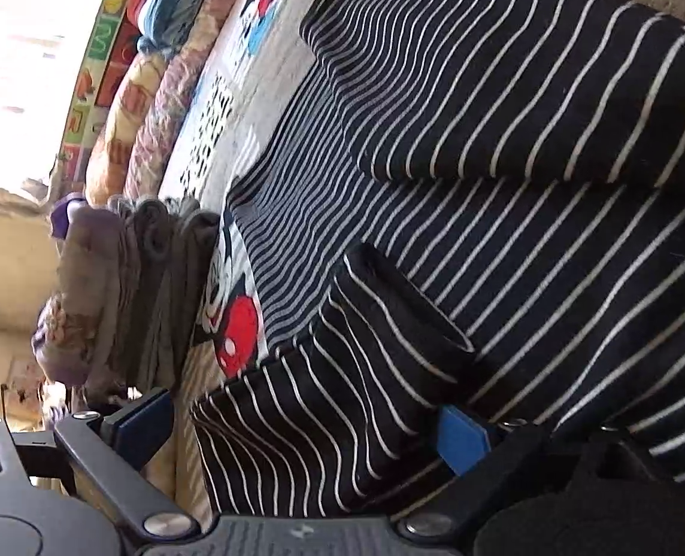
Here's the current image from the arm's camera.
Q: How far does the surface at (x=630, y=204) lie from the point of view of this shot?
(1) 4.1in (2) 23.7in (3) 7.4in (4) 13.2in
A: 1
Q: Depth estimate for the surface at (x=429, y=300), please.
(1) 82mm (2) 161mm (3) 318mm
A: 2
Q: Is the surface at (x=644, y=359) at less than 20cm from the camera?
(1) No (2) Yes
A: 2
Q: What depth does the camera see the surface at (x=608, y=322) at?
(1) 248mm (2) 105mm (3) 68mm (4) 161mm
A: 2
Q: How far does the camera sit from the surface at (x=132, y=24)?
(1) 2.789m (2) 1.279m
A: 2
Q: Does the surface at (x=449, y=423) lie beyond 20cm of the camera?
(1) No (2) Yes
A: 1
